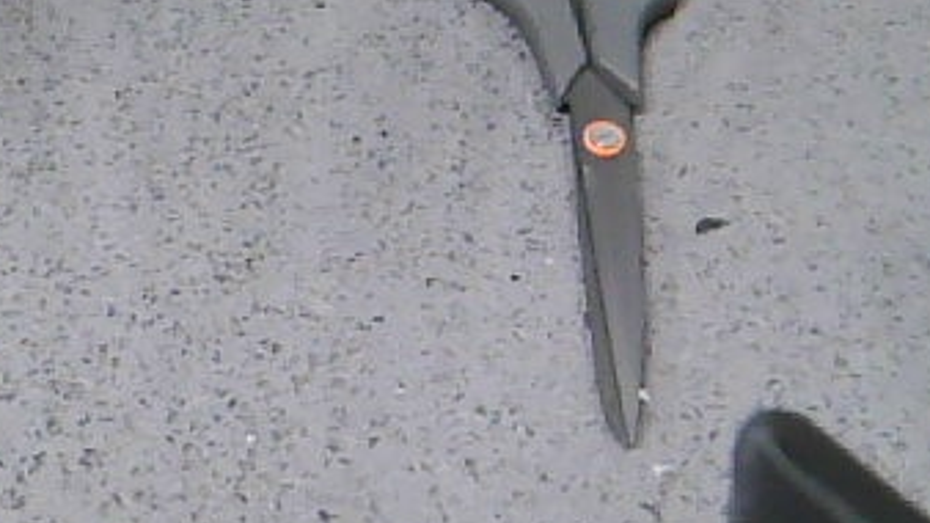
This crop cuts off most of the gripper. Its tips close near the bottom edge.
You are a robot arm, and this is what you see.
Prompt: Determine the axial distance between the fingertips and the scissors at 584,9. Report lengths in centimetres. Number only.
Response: 25.9

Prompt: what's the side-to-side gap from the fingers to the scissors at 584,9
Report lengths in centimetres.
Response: 6.3 to the right

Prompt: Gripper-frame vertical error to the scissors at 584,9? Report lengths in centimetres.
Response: 2.7 down

